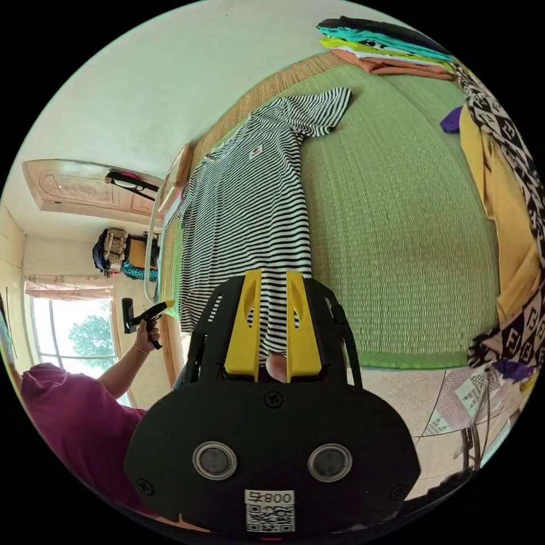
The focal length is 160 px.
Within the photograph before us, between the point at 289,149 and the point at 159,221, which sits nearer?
the point at 289,149

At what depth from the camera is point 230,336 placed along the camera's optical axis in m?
0.072

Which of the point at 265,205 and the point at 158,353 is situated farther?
the point at 158,353

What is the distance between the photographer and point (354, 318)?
179 millimetres

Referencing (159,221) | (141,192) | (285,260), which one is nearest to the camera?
(285,260)

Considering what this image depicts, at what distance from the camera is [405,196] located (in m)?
0.143

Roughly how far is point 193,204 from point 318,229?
1.785 ft

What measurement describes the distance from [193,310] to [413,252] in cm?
50.2

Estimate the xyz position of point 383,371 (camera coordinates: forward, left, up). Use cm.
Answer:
(14.8, -14.0, -11.9)

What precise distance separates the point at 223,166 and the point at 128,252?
225.5 cm

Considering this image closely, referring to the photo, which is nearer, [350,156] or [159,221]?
[350,156]

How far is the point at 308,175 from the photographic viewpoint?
23.9cm

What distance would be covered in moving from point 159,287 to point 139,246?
1.716 m

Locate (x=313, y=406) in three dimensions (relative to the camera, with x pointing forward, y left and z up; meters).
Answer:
(0.042, -0.014, -0.044)

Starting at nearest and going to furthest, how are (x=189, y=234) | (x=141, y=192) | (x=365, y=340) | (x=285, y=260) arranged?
(x=365, y=340), (x=285, y=260), (x=189, y=234), (x=141, y=192)

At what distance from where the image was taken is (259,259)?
279mm

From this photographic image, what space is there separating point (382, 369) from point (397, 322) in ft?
0.206

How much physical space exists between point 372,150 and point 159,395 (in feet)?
13.066

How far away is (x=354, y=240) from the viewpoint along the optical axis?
7.46 inches

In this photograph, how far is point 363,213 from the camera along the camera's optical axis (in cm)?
18.2

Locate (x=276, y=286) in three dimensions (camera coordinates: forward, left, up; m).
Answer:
(0.248, -0.008, -0.017)

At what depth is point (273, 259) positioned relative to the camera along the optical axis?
0.837 feet

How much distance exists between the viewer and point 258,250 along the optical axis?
0.937 feet
